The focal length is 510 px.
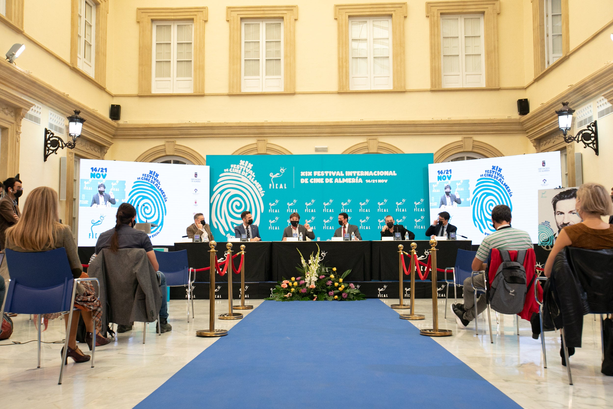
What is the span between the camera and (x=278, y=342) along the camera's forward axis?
4.50 m

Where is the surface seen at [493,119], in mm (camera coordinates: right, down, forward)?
(4121, -1868, 11312)

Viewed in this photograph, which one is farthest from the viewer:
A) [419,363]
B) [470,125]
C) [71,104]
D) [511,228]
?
[470,125]

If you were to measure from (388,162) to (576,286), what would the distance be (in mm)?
7859

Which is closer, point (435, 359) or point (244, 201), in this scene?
point (435, 359)

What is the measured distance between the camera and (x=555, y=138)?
1007 centimetres

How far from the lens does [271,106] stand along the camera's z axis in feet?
38.3

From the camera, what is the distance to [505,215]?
4.50 meters

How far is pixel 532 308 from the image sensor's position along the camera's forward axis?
4.28 metres

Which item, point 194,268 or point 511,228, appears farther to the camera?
point 194,268

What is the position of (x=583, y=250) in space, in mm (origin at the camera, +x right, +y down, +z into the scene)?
(1729, 289, 3209)

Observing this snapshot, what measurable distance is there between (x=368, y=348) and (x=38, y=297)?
247cm

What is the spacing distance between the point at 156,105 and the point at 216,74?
1547 millimetres

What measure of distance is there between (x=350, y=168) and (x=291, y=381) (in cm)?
807

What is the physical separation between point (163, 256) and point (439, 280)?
436cm

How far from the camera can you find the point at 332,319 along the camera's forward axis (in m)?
5.77

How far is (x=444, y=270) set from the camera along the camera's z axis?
6.88 metres

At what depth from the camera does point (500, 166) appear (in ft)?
32.8

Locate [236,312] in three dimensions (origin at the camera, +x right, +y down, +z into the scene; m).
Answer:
(-0.88, 1.36, 6.44)

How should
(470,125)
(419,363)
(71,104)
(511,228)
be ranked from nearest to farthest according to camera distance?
1. (419,363)
2. (511,228)
3. (71,104)
4. (470,125)

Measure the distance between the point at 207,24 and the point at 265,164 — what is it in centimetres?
364

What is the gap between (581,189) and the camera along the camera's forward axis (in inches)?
135

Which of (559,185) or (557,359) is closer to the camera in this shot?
(557,359)
